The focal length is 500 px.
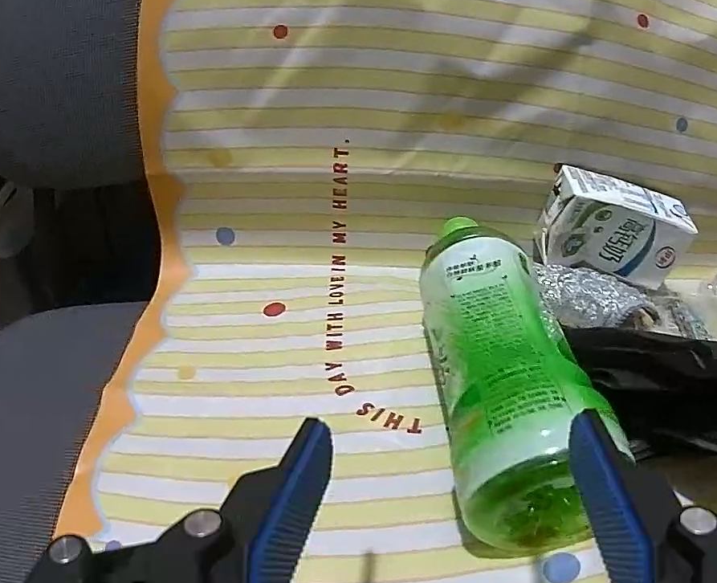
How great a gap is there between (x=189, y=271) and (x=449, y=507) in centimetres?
26.9

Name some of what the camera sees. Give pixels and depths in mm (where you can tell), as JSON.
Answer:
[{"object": "grey office chair", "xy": [48, 30]}, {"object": "green plastic bottle", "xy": [498, 382], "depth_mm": 177}, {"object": "yellow-striped plastic sheet", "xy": [369, 102], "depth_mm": 310}, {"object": "white milk carton", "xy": [620, 234], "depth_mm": 317}]

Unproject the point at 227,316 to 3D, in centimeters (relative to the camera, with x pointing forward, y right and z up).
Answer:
(33.4, -9.1, -1.7)

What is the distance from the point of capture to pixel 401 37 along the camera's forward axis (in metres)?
0.286

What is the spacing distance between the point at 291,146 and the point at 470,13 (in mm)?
147

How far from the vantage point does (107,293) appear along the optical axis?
1.251 ft

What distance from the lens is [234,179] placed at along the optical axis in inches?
13.38

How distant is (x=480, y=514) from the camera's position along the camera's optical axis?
15.7cm

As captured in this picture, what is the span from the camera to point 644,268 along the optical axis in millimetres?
332

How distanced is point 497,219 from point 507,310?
16.1 centimetres

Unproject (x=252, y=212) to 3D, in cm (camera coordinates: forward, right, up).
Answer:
(35.8, -7.9, 5.8)

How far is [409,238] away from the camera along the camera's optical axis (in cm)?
37.2

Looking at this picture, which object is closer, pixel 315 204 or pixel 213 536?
pixel 213 536

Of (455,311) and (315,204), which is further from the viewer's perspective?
(315,204)

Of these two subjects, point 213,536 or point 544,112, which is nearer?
point 213,536

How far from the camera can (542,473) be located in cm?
14.5

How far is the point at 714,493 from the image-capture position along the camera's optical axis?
0.606 ft

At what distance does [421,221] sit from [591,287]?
0.132 meters
